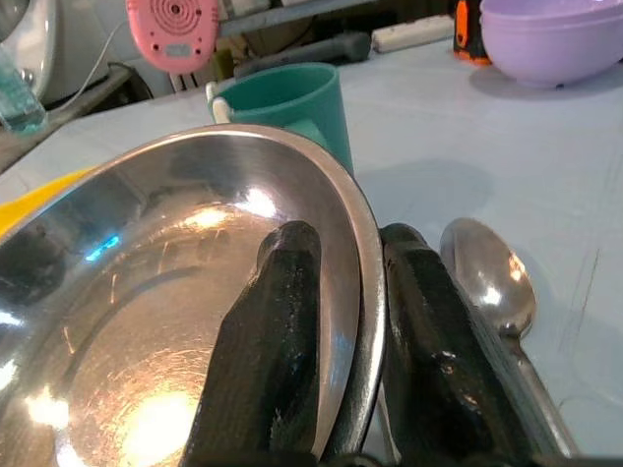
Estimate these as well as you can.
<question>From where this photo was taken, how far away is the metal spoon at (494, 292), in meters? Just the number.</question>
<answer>0.176</answer>
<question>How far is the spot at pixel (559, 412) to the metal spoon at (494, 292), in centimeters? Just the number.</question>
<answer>5.1</answer>
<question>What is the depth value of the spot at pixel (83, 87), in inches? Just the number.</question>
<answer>30.1</answer>
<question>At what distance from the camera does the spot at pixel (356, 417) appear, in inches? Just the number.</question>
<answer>2.6</answer>
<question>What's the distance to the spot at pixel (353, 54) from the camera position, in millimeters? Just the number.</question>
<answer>542</answer>
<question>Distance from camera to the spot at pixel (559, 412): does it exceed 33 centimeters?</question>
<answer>No</answer>
